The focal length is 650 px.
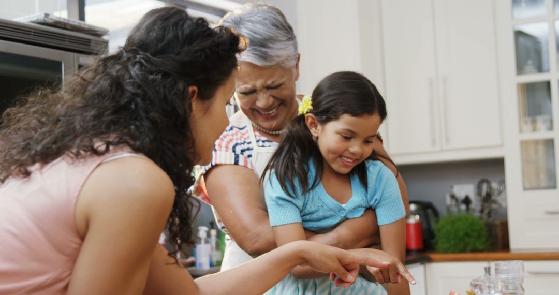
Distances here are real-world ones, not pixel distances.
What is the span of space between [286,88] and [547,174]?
8.63 ft

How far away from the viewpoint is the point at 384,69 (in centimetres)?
430

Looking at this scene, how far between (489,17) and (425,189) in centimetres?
127

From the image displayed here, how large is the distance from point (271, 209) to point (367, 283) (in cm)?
29

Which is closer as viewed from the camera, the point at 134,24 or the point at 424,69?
the point at 134,24

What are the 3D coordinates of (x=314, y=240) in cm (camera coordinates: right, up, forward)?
(8, -22, 150)

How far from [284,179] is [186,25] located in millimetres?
566

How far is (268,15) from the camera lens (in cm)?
166

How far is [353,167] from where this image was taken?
62.9 inches

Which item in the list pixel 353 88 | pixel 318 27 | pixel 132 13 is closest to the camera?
pixel 353 88

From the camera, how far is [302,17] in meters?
4.35

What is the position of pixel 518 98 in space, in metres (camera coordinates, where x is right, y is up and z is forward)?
(1.43, 0.29, 3.86)

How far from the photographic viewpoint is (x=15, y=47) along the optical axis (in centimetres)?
232

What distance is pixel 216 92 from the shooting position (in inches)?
44.3

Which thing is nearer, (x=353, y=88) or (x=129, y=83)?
(x=129, y=83)

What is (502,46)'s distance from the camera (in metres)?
3.93

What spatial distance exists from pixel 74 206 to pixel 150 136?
16cm

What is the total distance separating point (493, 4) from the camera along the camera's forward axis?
3949 millimetres

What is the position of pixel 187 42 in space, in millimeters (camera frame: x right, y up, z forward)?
(-153, 175, 1072)

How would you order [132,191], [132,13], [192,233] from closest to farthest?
[132,191]
[192,233]
[132,13]

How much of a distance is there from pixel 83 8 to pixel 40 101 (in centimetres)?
179

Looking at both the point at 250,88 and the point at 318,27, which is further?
the point at 318,27

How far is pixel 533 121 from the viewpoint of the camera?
3.85 metres
